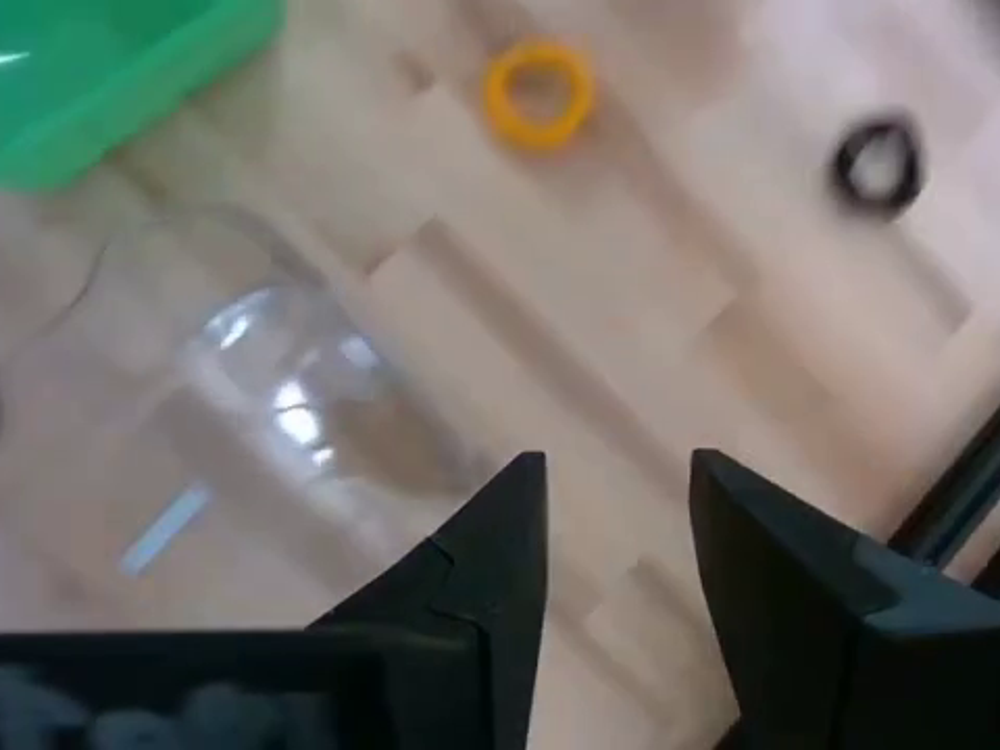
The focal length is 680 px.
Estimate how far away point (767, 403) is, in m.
0.34
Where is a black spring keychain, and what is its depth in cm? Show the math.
Pixel: (878, 157)
Edges: (878, 117), (878, 215)
Size in pixels = 215 - 117 = 98 px
True size: about 5.2 cm
Distance from the camera = focal length * true size / size in pixels = 680 * 5.2 / 98 = 36.1 cm
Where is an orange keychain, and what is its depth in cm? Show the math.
Pixel: (536, 55)
Edges: (484, 95), (594, 95)
Size in pixels = 594 - 484 = 110 px
True size: about 5.2 cm
Distance from the camera = focal length * true size / size in pixels = 680 * 5.2 / 110 = 32.1 cm
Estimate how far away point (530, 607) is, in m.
0.08
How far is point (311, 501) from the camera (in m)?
0.30
